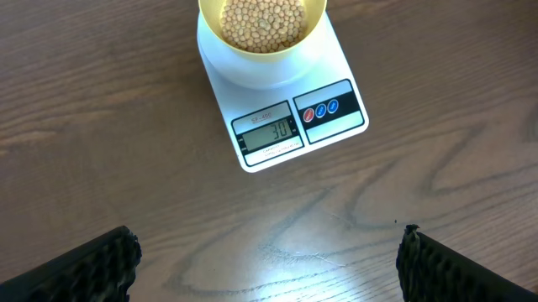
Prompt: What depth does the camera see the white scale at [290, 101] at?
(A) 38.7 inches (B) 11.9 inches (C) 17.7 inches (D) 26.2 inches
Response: B

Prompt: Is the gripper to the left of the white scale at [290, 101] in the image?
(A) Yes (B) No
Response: A

